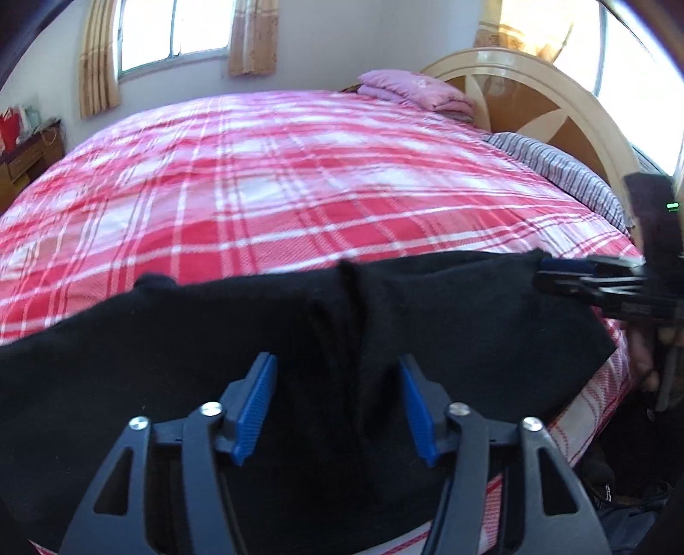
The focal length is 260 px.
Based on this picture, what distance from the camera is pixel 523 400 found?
11.9 cm

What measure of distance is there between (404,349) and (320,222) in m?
0.14

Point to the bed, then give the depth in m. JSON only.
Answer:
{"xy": [299, 179], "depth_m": 0.275}

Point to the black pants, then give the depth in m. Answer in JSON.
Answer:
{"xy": [265, 325], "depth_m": 0.120}

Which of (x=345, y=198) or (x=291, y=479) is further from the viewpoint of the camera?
(x=345, y=198)

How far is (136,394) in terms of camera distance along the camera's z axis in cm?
9.3

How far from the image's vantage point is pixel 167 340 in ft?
0.36

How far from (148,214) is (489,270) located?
309 mm

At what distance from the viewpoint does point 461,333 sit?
14.0cm

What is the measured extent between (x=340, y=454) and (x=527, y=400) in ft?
0.39

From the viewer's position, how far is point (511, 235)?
0.24 m

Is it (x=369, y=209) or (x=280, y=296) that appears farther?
(x=369, y=209)

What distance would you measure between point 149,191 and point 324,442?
1.017ft

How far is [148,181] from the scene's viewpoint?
251mm

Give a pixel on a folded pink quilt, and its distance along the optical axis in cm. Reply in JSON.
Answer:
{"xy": [417, 92], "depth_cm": 91.7}

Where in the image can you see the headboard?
[534,90]

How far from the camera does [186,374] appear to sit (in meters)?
0.11

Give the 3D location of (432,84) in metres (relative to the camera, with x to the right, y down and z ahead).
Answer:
(0.481, -1.010, 0.912)

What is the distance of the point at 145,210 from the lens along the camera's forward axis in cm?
20.8

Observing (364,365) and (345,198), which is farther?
(345,198)

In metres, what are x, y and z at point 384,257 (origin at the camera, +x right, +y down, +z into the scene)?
(0.038, -0.025, 0.192)
